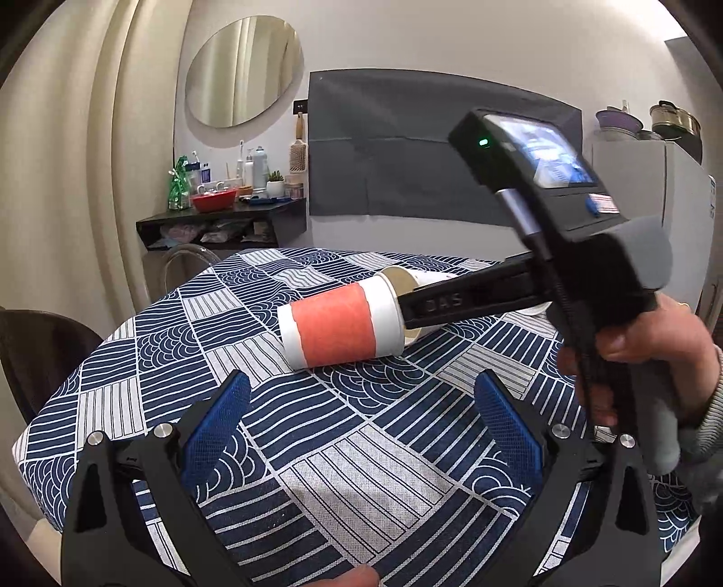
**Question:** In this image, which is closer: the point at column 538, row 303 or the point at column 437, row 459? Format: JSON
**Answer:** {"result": "point at column 538, row 303"}

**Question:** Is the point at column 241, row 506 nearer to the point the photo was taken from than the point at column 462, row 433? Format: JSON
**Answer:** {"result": true}

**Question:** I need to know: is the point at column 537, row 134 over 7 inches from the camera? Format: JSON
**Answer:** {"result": false}

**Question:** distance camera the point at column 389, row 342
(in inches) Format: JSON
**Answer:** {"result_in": 8.3}

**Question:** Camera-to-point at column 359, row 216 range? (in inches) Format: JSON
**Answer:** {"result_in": 41.3}

